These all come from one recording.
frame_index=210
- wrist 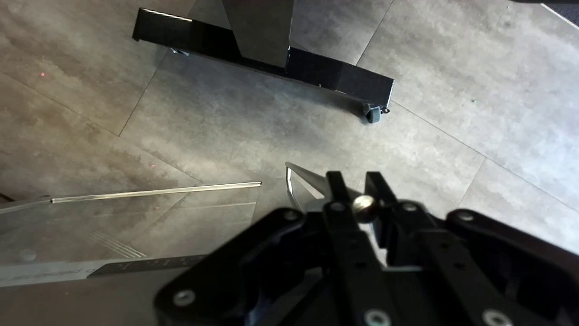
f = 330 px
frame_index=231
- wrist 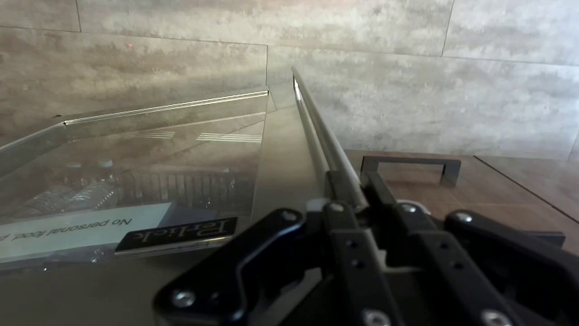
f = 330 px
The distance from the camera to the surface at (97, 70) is 0.851 m.
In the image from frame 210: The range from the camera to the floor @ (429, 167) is 0.938 m.
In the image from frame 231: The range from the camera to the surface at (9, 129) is 0.896 m.
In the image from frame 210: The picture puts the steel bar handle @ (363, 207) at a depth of 0.147 m.
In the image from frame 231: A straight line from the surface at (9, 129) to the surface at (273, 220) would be 1.090 m long.
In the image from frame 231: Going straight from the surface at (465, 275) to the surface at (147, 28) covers 0.912 m.
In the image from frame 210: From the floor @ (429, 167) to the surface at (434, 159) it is 0.026 m.
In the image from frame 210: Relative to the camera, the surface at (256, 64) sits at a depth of 0.754 m.
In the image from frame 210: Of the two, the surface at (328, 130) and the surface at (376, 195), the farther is the surface at (328, 130).
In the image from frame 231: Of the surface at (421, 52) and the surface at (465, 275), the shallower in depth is the surface at (465, 275).
